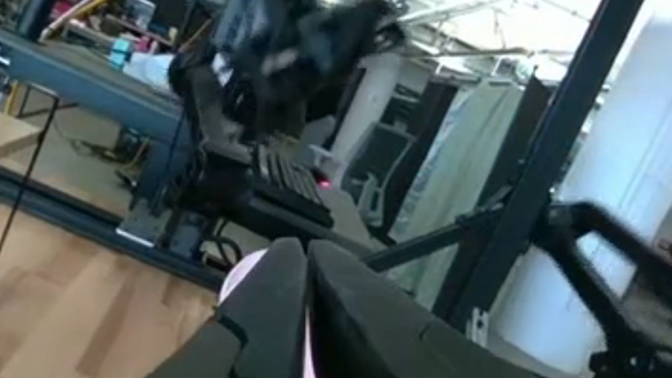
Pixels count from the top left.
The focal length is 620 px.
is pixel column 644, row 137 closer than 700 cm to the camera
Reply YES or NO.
YES

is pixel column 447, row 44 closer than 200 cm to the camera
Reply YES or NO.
NO

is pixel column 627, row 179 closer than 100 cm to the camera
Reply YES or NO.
NO

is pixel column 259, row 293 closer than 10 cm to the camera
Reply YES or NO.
YES

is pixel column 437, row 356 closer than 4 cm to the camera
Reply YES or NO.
NO

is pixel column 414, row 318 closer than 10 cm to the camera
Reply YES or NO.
YES

